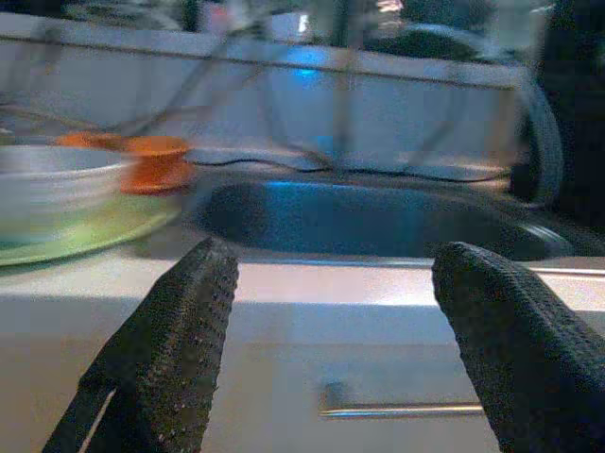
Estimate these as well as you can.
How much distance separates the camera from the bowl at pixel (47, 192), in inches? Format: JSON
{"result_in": 11.3}
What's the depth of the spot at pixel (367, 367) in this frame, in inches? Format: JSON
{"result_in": 11.6}
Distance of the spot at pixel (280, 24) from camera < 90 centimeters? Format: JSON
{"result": true}
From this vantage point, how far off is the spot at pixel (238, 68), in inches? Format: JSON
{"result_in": 27.0}
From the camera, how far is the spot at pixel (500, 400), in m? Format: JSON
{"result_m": 0.072}
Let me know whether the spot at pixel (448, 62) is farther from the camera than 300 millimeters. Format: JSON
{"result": true}
